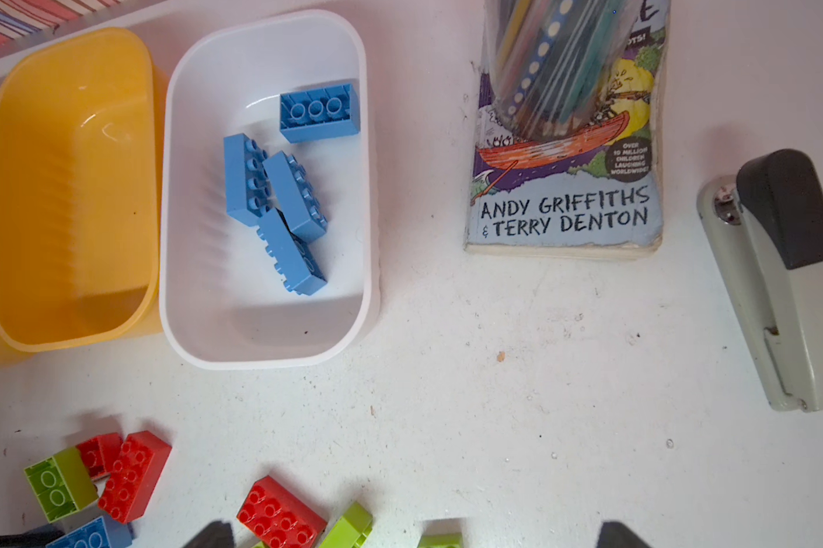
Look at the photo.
Is the stapler more or less of a hazard to an arm working on the left side of the view than to one on the right?
less
If you counted objects on each side of the photo's vertical midline, which side's count, right or left, would leave out the stapler?
left
If a horizontal line sweeps up the photo from its bottom edge, which would it touch first, the stapler or the blue lego at pixel 321,111?
the stapler
